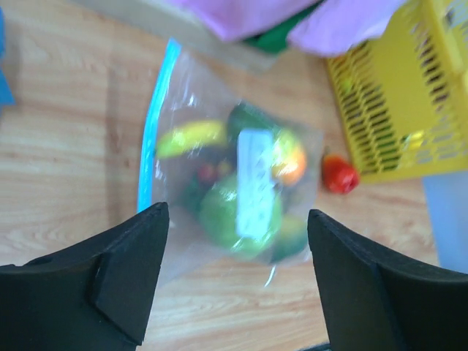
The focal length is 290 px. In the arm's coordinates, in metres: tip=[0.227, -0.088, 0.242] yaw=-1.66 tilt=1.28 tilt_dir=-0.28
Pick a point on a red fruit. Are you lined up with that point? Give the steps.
Red fruit: at (340, 177)
Where the gripper would land, going straight down: (134, 249)
Gap right in the picture ≈ 0.323 m
Gap up in the picture ≈ 0.145 m
Picture right, in the arm's axes = (cos(yaw), sin(yaw)) = (cos(-1.66), sin(-1.66)) = (-0.089, -0.996)
Picture up, in the arm's axes = (-sin(yaw), cos(yaw)) = (0.996, -0.089)
Move = gap right × picture right + gap up × picture up = 0.323 × (-0.089, -0.996) + 0.145 × (0.996, -0.089) = (0.116, -0.335) m
Goal = tip + move = (0.227, -0.088) + (0.116, -0.335) = (0.343, -0.423) m
Distance to move = √(0.116² + (-0.335)²) = 0.355 m
Lined up (within 0.02 m)? 0.355 ≥ 0.02, so no
